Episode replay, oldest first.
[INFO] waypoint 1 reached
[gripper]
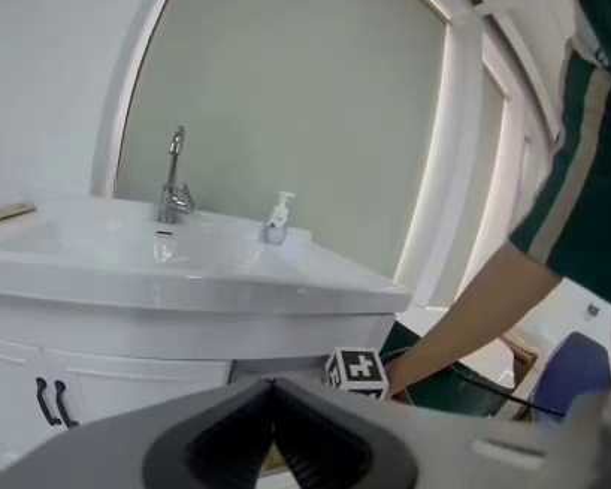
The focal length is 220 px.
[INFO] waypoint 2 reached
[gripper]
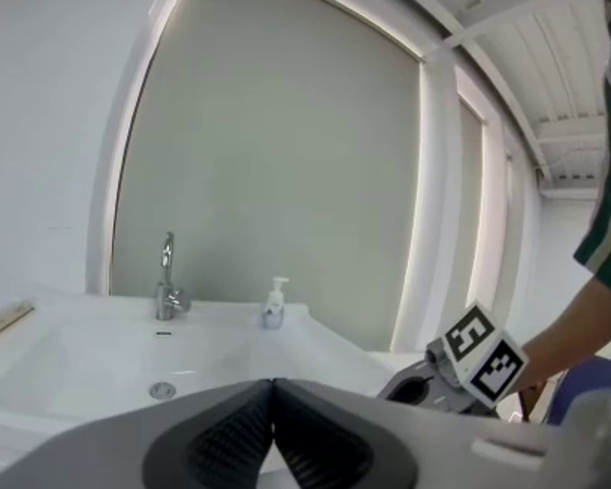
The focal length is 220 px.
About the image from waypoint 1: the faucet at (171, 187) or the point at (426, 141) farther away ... the point at (426, 141)
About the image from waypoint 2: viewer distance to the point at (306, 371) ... 0.488 metres
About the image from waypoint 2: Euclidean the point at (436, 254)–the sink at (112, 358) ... 1.535 metres
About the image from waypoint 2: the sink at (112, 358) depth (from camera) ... 0.399 metres
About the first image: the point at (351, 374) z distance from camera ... 0.287 metres
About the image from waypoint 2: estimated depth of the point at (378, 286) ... 1.262 metres
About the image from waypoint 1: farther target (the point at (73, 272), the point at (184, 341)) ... the point at (184, 341)
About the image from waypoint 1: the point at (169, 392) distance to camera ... 0.269 metres
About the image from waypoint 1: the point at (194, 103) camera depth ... 0.713 metres
